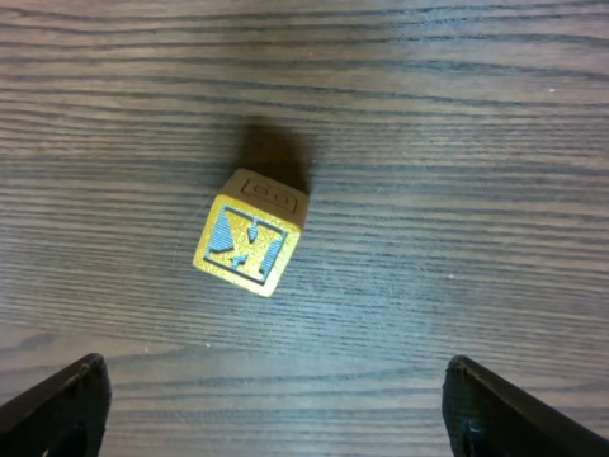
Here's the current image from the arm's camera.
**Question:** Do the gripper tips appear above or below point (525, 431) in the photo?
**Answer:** above

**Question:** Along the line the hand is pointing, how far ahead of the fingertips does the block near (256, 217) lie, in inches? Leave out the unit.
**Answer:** 1.9

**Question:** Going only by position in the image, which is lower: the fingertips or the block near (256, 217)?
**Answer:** the fingertips

